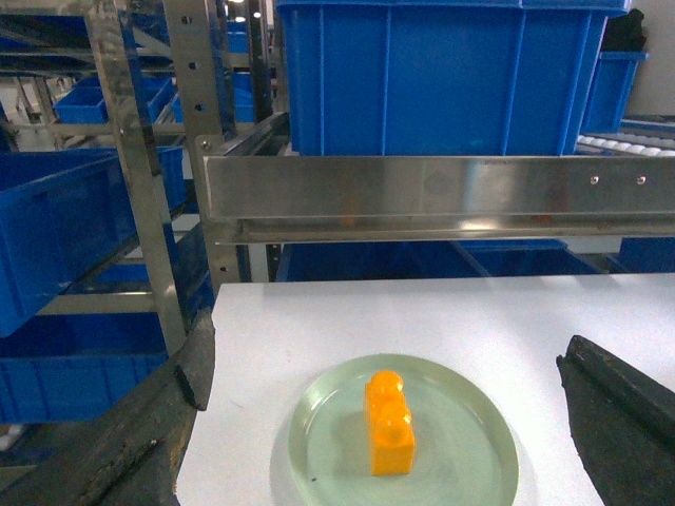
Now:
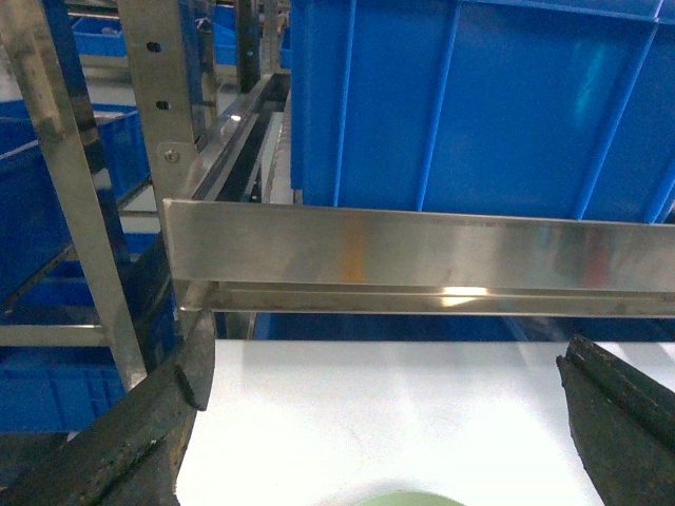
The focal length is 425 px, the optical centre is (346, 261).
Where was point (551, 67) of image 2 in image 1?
[460, 46]
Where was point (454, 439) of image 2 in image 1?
[428, 334]
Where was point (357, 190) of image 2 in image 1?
[337, 145]
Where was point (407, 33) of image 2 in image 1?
[359, 31]
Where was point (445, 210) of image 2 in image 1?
[403, 155]
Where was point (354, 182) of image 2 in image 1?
[335, 138]
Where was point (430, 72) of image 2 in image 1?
[378, 55]
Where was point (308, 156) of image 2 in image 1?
[301, 121]
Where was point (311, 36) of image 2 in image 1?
[297, 39]
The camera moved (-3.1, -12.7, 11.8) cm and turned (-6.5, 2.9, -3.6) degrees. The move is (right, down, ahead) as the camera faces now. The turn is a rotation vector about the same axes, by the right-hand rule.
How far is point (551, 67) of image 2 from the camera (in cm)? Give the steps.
In image 1: (460, 46)
Lens distortion: small
Corrected for the turn = (460, 46) rotated by (6.5, -2.9, 3.6) degrees = (459, -7)
Parallax in x = 459 − 551 = -92 px
Pixels from centre = 459 − 346 = 113 px
Depth = (focal length × move right − pixels from centre × move ahead) / parallax = (425 × (-3.1) − 113 × 11.8) / (-92) = (-1317.5 − 1333.4) / (-92) = -2650.9 / (-92) = 28.8 cm
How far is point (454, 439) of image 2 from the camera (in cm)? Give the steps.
In image 1: (428, 334)
Lens distortion: small
Corrected for the turn = (428, 334) rotated by (6.5, -2.9, 3.6) degrees = (402, 289)
Parallax in y = 289 − 439 = -150 px
Pixels from centre = 289 − 261 = 28 px
Depth = (focal length × move down − pixels from centre × move ahead) / parallax = (425 × (-12.7) − 28 × 11.8) / (-150) = (-5397.5 − 330.4) / (-150) = -5727.9 / (-150) = 38.2 cm
